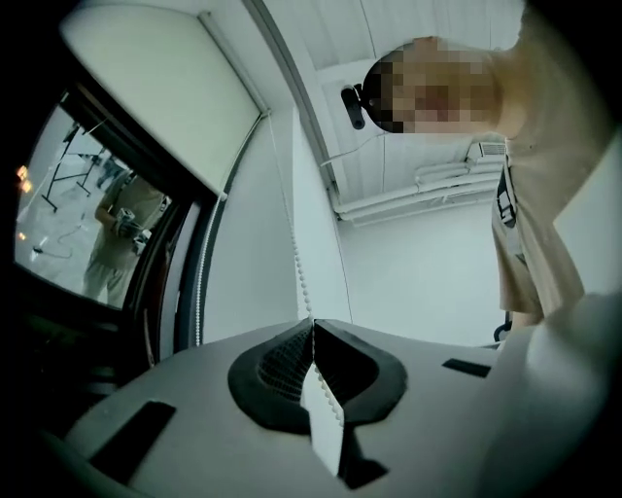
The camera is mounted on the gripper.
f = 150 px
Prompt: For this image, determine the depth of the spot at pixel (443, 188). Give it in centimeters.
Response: Approximately 134.1 cm.

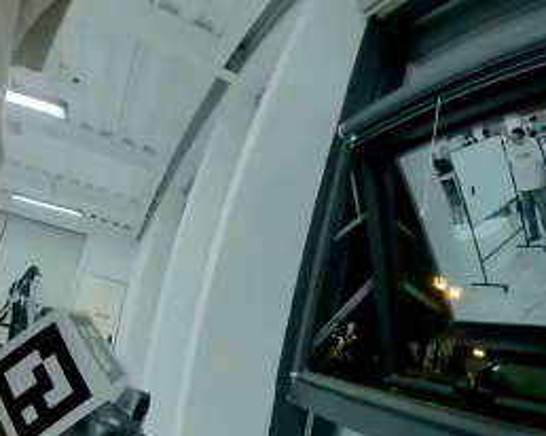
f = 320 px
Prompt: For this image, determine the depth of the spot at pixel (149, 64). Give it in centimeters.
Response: Approximately 248.1 cm.

